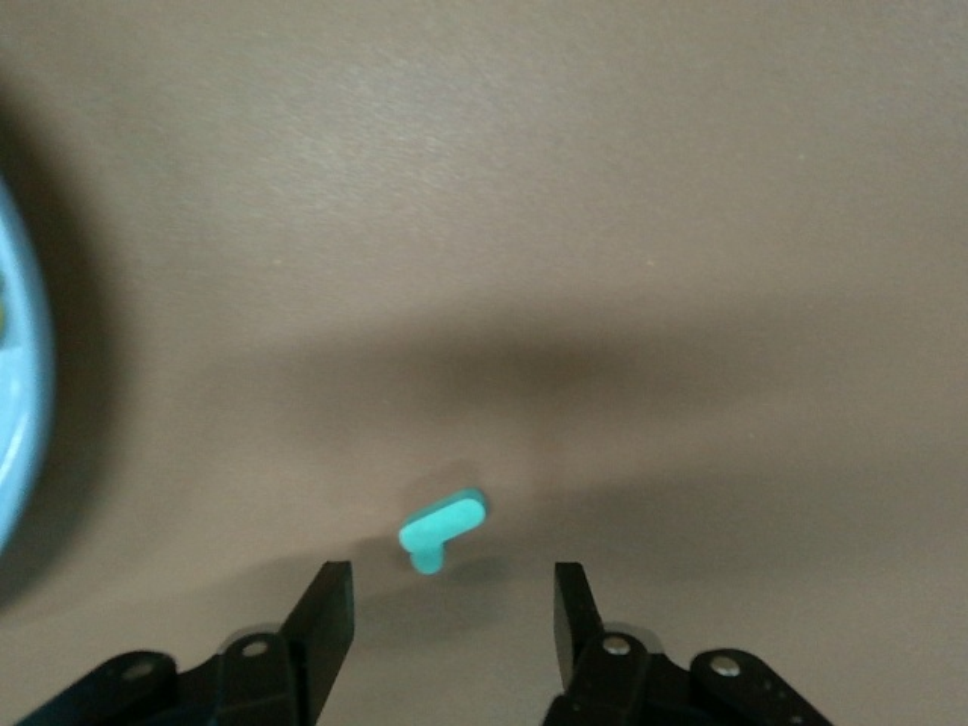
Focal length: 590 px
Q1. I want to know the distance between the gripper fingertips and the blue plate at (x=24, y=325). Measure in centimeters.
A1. Approx. 12.2 cm.

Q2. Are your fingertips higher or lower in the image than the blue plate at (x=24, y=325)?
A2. Lower.

